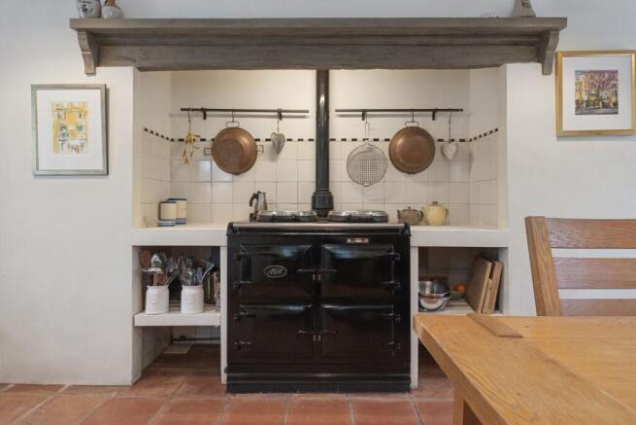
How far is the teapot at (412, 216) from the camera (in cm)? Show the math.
Opposite edges: (396, 211), (423, 218)
Real size ≈ 18.8 cm
Apparent size = √((423 - 396)² + (218 - 211)²) = 28 px
Focal length ≈ 370 px
Depth = focal length × real size / apparent size = 370 × 18.8 / 28 = 248.4 cm
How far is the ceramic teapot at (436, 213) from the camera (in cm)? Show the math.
Opposite edges: (423, 213), (448, 213)
Real size ≈ 17.2 cm
Apparent size = 448 - 423 = 25 px
Depth = focal length × real size / apparent size = 370 × 17.2 / 25 = 254.6 cm
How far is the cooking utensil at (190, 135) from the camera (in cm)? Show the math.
Opposite edges: (190, 113), (184, 163)
Real size ≈ 34.9 cm
Apparent size = √((190 - 184)² + (163 - 113)²) = 50 px
Depth = focal length × real size / apparent size = 370 × 34.9 / 50 = 258.3 cm
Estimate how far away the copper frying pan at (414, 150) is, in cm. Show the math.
Opposite edges: (412, 125), (412, 174)
Real size ≈ 34.5 cm
Apparent size = 174 - 125 = 49 px
Depth = focal length × real size / apparent size = 370 × 34.5 / 49 = 260.5 cm
